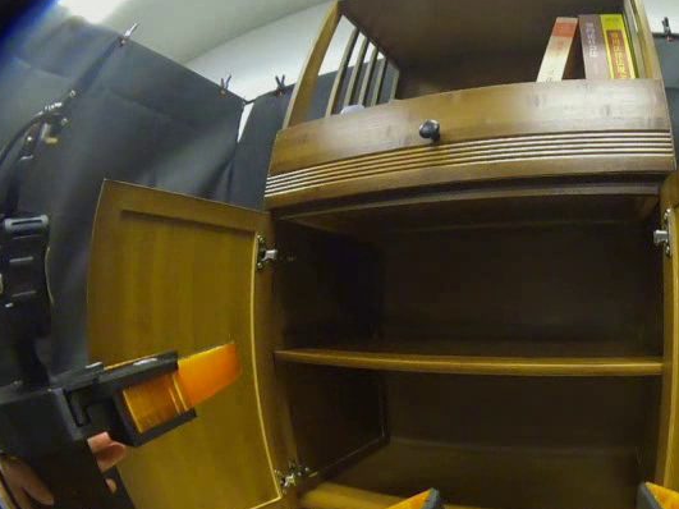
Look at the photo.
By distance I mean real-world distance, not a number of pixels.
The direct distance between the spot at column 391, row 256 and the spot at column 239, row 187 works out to 82.0 centimeters.
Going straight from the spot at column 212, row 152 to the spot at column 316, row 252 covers 98.1 centimeters.
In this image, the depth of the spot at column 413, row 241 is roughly 94.0 centimeters.
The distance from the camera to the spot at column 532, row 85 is 45.1 centimeters.
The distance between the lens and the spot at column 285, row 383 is 64.6 centimeters.
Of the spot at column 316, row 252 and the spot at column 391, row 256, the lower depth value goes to the spot at column 316, row 252.
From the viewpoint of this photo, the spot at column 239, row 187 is 152.5 centimeters away.
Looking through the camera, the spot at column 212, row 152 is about 150.0 centimeters away.
